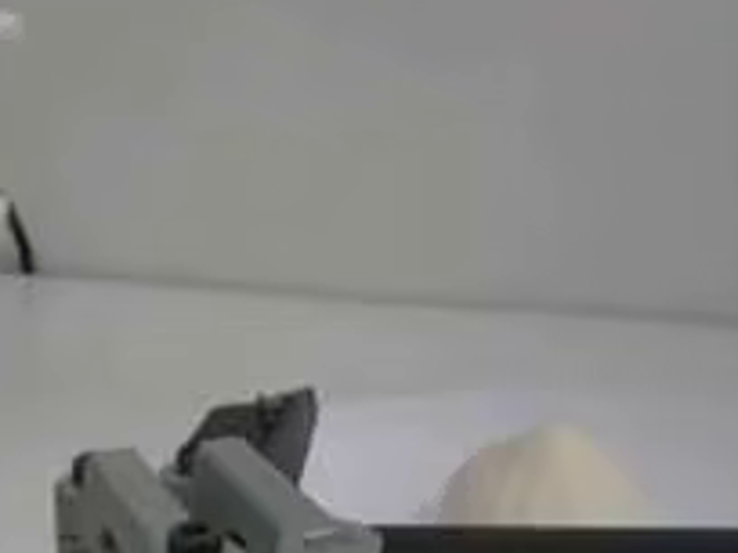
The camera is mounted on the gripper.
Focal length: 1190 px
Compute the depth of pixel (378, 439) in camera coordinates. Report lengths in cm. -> 49.7 centimetres
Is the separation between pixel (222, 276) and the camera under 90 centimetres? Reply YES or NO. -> YES
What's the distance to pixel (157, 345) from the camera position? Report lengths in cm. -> 65.0 centimetres
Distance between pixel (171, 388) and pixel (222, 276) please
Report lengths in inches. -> 5.2 inches
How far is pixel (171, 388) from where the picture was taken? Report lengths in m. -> 0.595 metres
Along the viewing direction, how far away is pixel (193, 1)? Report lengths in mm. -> 671 millimetres
